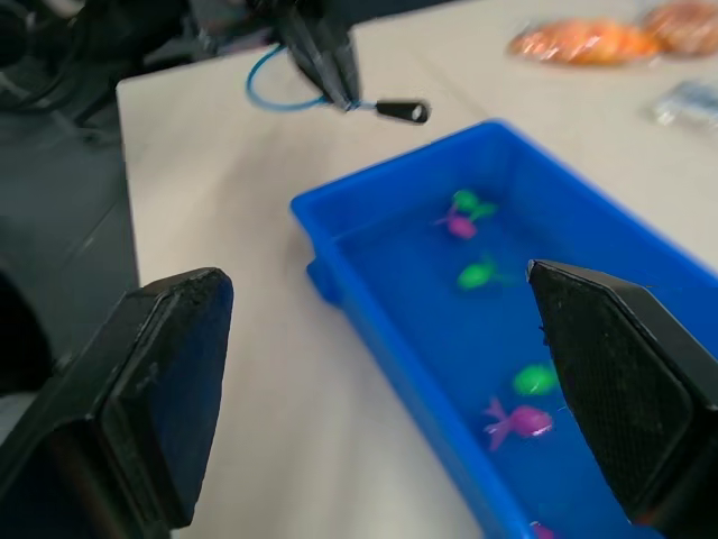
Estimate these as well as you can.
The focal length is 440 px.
<question>Is the spot at (140,330) more remote from the camera than the spot at (331,193)?
A: Yes
B: No</question>
<answer>B</answer>
<question>depth of the spot at (426,390)
A: 216mm
B: 144mm</question>
<answer>A</answer>
<question>Compute the norm of the vector from the spot at (490,399) to the spot at (341,261).
A: 121mm
B: 235mm</question>
<answer>A</answer>
<question>depth from camera for the spot at (541,32)
A: 570mm
B: 326mm</question>
<answer>A</answer>
<question>Could you check if the spot at (341,261) is closer to the camera than 700mm?
A: No
B: Yes</question>
<answer>B</answer>
<question>Depth of the spot at (452,198) minus depth of the spot at (490,399)?
A: 58mm
B: 107mm
C: 196mm</question>
<answer>B</answer>
